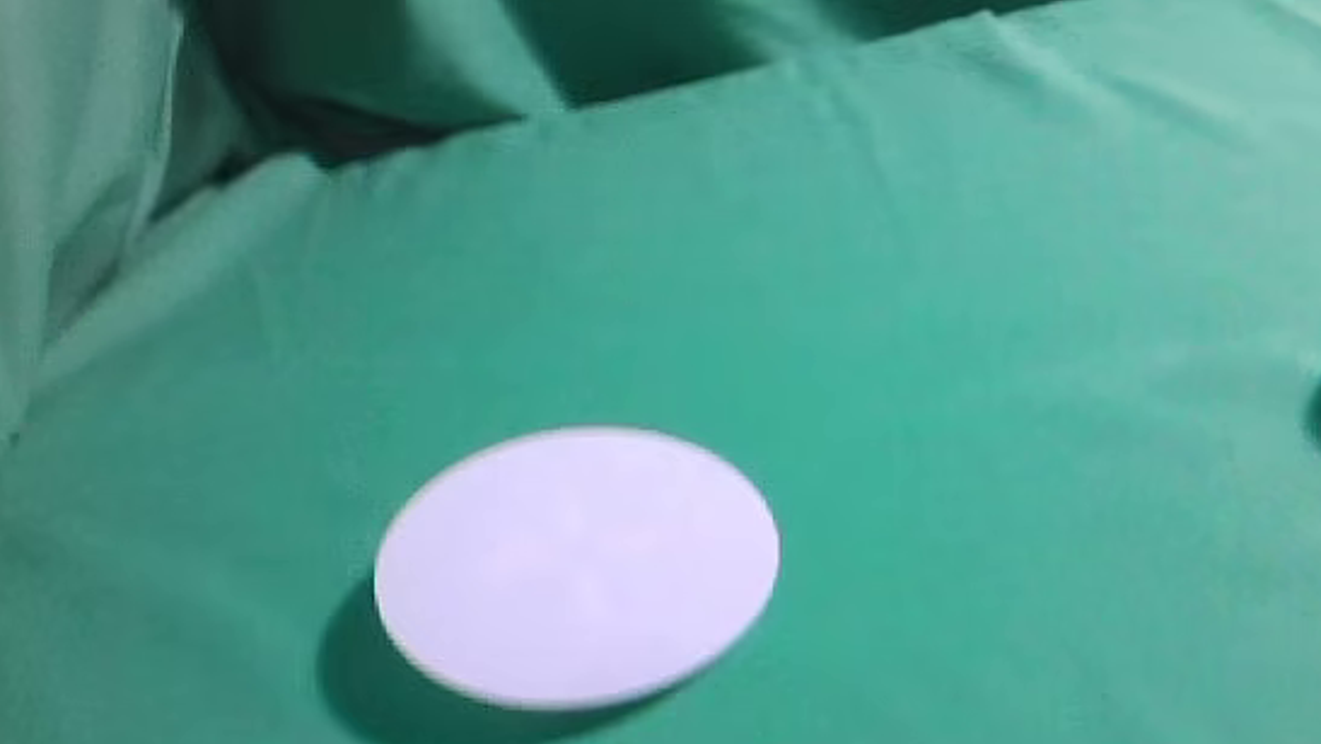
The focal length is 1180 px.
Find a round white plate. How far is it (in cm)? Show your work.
Position in the image: (578, 566)
Endpoints: (377, 568), (778, 568)
Span in pixels = 778 - 377 = 401 px
Physical span: about 11.8 cm
Depth = focal length * physical span / span in pixels = 1180 * 11.8 / 401 = 34.7 cm
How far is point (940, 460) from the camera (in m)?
0.367
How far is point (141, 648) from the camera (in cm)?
36.3
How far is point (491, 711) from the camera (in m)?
0.317
